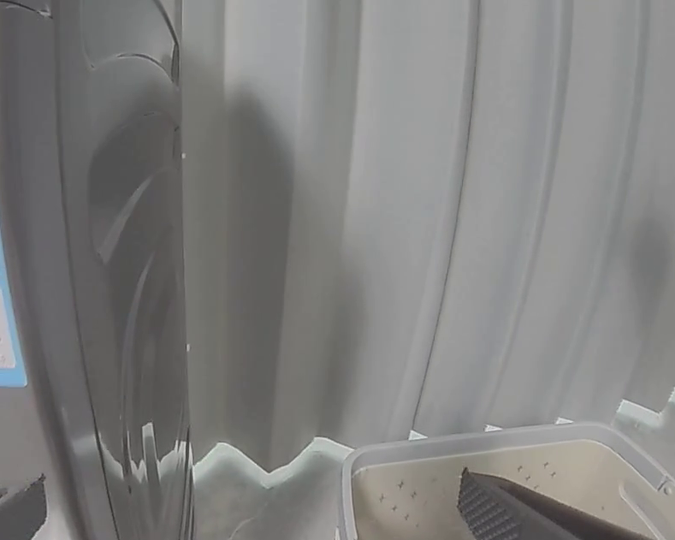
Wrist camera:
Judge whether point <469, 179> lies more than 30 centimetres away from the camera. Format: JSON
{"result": true}

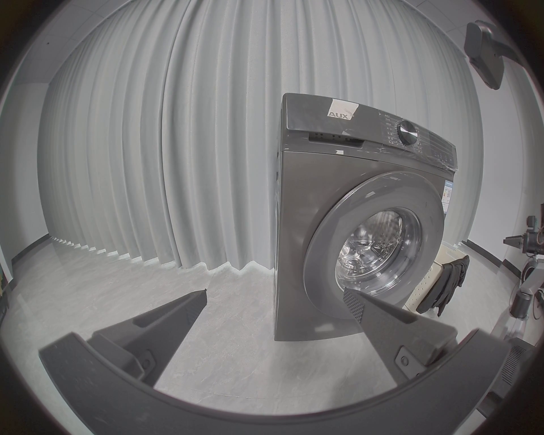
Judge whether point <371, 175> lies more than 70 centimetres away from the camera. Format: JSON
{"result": false}

